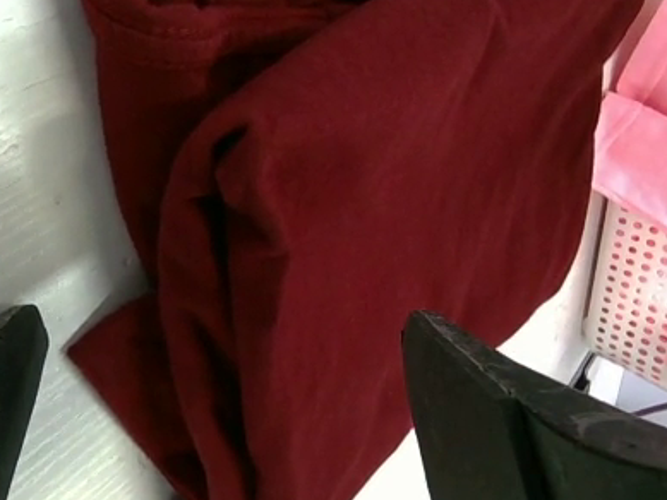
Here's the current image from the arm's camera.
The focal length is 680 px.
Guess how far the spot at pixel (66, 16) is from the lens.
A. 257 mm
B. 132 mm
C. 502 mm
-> B.
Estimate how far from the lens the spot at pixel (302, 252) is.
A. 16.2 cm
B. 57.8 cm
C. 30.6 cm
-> A.
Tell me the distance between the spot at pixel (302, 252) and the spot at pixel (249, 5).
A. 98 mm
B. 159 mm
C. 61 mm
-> C.
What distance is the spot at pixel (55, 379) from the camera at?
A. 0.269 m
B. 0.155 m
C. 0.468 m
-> B.
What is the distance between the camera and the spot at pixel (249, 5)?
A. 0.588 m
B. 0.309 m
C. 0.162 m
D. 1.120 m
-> C.
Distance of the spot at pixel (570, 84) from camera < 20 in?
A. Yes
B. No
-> A.
